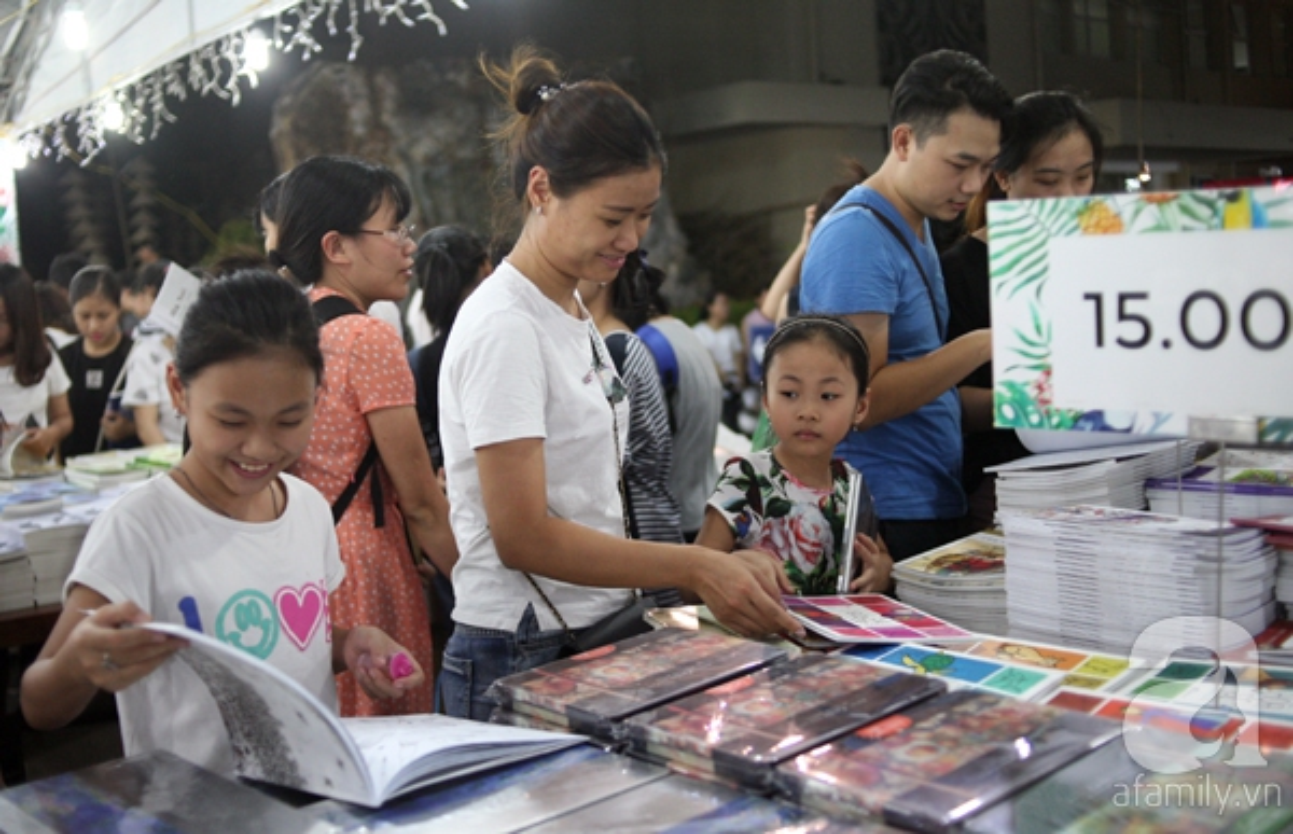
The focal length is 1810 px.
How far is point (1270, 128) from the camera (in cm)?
271.1
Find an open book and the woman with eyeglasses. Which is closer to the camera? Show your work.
Open book: pixel (343, 744), depth ≈ 156.5 cm
Woman with eyeglasses: pixel (367, 404), depth ≈ 246.8 cm
Depths: 156.5 < 246.8
Closer: open book
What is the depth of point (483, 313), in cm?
199.8
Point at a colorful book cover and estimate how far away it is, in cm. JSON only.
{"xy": [772, 716], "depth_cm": 166.6}
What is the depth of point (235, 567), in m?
1.872
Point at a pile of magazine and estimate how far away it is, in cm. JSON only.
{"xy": [1134, 578], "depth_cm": 192.4}
